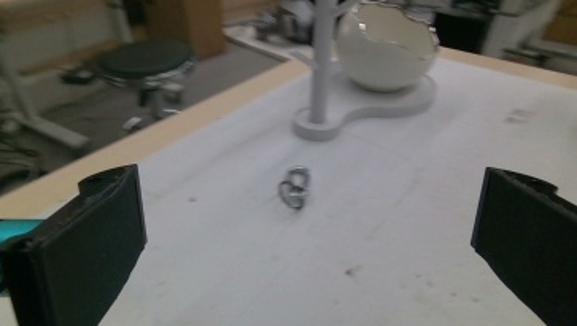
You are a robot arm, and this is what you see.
From where the picture was taken, the surface at (30, 135) is about 1529 mm away.
The straight-line distance between the surface at (213, 88) and the surface at (156, 205) is 1732 mm.
Of the surface at (156, 205) and the surface at (213, 88), the one farther from the camera is the surface at (213, 88).
Along the camera's viewing axis, the surface at (202, 244) is 282 mm out.
In the depth comparison of the surface at (147, 48) and the surface at (121, 147), the closer one is the surface at (121, 147).
The surface at (147, 48) and the surface at (30, 135) are 814 mm apart.
The surface at (315, 239) sits 289 mm from the camera.
